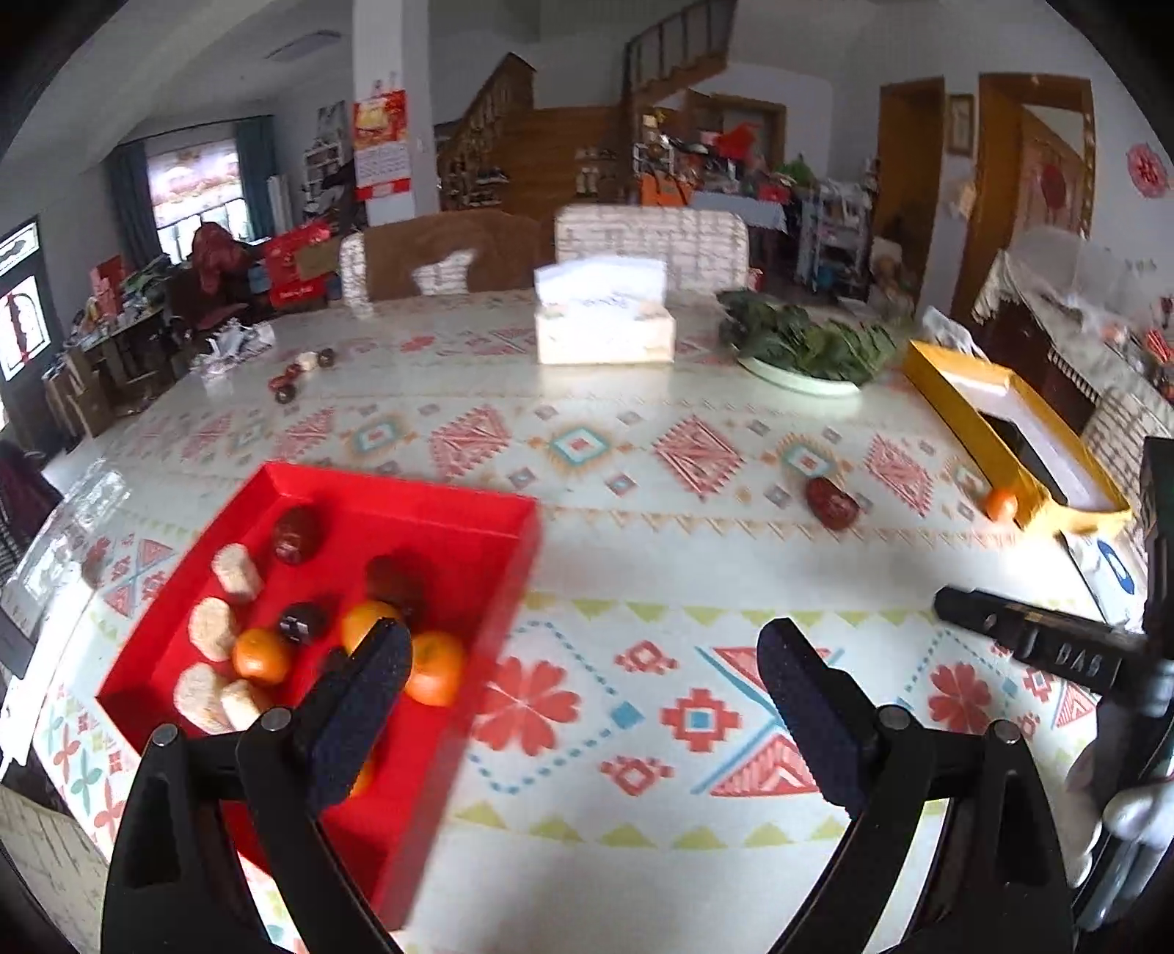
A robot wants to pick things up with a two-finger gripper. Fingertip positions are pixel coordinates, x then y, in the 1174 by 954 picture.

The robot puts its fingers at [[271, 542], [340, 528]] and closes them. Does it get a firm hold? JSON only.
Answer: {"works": true}

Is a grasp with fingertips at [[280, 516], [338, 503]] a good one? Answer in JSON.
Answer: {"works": false, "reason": "misses"}

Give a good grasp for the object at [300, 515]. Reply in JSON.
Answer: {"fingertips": [[271, 553], [335, 536]]}

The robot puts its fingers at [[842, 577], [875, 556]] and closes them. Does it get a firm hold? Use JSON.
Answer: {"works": false, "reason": "misses"}

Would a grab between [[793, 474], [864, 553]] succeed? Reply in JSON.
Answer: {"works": true}

